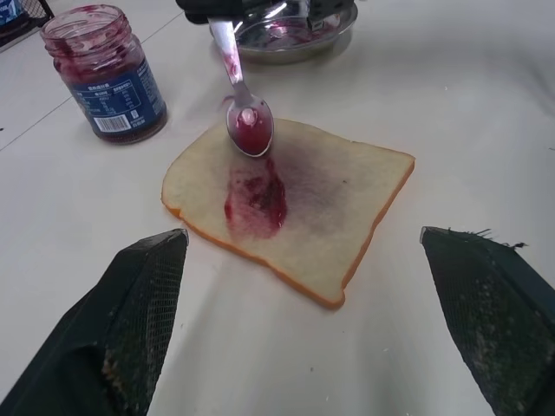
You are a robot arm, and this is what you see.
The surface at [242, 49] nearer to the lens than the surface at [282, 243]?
No

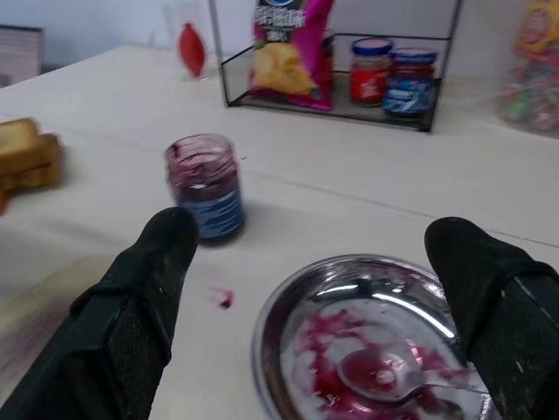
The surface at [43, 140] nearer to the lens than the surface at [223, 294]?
No

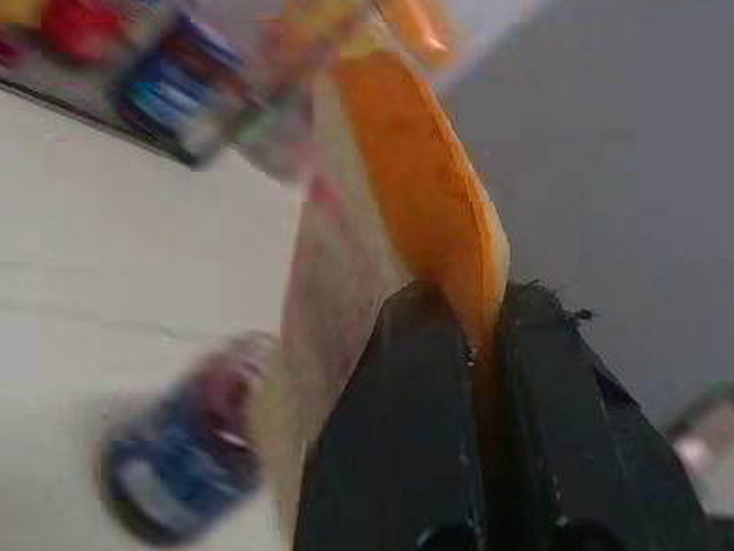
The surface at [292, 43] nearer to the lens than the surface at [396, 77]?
No

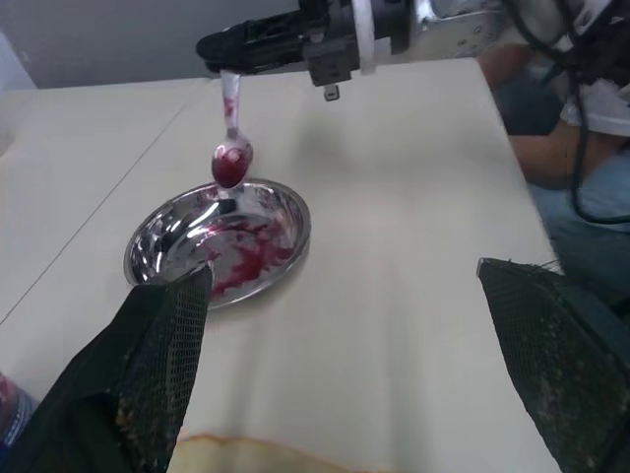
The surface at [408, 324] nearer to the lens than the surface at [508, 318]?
No

